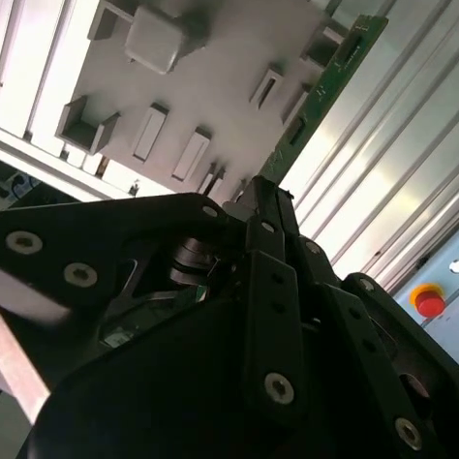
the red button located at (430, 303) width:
30 mm.
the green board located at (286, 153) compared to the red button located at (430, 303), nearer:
The green board.
